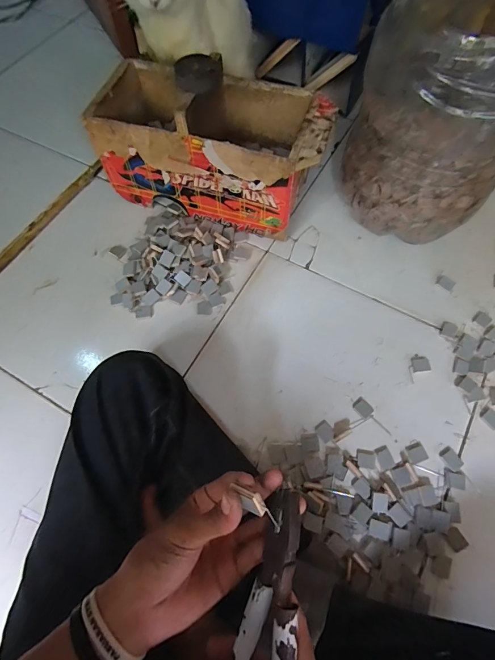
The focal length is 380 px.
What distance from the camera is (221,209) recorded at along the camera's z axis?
65.2cm

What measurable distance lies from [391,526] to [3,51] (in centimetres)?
124.4

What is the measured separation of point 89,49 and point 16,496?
1017 mm

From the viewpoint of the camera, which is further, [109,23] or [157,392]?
[109,23]

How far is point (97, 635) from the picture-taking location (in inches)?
10.45

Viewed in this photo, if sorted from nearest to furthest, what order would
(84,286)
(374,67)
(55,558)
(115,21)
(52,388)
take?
(55,558)
(374,67)
(52,388)
(84,286)
(115,21)

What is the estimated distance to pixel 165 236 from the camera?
0.654 metres

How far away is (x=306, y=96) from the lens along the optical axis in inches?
23.78

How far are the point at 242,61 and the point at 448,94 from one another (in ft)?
1.374

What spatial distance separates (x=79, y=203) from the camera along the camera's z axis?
70.7cm

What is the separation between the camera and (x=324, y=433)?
536 mm

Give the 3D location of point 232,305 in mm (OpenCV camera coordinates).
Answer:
(-25, -41, 625)

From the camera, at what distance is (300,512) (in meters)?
0.278

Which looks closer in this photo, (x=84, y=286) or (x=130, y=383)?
(x=130, y=383)

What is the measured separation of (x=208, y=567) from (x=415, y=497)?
0.323 m

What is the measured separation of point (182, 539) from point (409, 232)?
1.815ft

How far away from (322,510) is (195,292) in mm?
374

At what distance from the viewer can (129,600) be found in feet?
0.885

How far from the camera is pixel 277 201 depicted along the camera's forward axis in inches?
23.59

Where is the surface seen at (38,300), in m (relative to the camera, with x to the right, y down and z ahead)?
(-0.349, -0.050, 0.629)

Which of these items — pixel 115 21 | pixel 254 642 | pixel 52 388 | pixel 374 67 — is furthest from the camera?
pixel 115 21

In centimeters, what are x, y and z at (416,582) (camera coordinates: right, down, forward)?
(20.4, 30.5, 45.5)

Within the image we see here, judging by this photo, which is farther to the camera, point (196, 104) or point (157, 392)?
point (196, 104)
